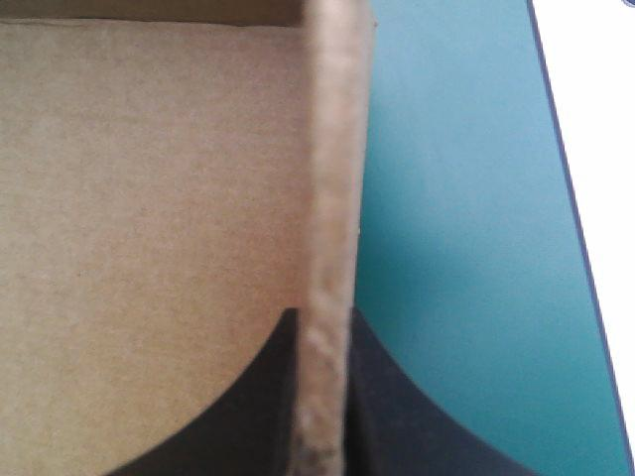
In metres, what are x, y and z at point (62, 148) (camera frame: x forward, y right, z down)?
(0.179, -0.092, -0.024)

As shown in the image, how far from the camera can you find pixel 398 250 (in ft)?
0.65

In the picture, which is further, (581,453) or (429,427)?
(581,453)

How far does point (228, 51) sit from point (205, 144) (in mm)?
33

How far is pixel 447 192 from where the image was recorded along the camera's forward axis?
194 millimetres

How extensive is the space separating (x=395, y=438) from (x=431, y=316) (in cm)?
13.5

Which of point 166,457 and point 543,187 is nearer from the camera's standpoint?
point 166,457

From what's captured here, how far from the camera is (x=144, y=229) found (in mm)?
173

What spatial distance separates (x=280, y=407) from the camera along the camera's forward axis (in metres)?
0.08

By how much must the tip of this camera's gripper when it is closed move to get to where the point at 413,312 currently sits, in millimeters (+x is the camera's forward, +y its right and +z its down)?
(76, 38, 8)

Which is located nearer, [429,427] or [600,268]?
[429,427]

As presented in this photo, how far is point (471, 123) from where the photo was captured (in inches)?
7.53

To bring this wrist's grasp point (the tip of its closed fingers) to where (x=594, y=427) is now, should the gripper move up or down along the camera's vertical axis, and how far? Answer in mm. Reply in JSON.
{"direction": "down", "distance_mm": 52}

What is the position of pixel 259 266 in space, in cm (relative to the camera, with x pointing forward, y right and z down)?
(16.7, -1.9, 1.8)

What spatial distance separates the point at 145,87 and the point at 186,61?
1.7 cm

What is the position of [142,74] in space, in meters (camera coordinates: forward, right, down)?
(0.173, -0.061, -0.049)

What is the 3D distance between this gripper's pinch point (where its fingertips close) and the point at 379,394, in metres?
0.04

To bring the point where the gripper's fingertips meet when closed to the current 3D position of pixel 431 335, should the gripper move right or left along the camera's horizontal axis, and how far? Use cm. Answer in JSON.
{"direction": "right", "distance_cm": 4.5}

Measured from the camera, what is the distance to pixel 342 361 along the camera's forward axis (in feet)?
0.32

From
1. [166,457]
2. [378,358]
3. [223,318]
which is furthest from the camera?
[223,318]

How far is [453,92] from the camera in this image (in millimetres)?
191

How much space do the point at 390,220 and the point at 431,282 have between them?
0.03 meters

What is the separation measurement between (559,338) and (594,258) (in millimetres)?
34

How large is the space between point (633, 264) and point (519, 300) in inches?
1.74

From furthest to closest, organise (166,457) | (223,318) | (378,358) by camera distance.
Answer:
(223,318) > (378,358) > (166,457)

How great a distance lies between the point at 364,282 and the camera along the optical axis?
0.20m

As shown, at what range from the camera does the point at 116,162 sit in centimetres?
17.5
